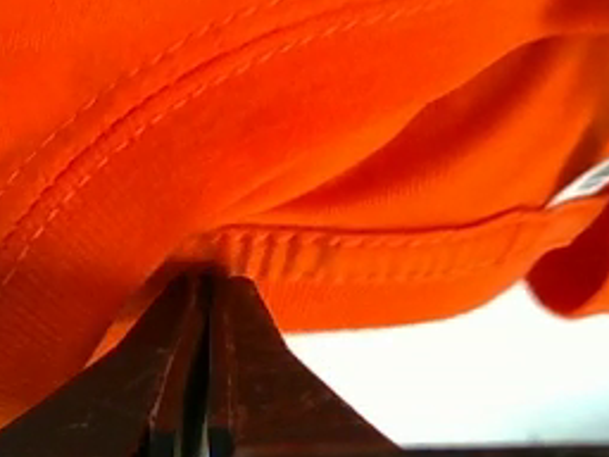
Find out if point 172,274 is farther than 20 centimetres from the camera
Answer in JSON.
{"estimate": false}
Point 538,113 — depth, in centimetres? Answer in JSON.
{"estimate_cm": 15.7}
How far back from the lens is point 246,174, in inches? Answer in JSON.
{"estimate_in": 4.9}
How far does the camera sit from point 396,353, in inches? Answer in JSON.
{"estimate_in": 10.9}
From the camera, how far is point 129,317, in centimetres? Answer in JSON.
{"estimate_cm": 13.0}
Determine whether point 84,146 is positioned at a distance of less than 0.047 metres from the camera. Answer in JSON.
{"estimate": false}
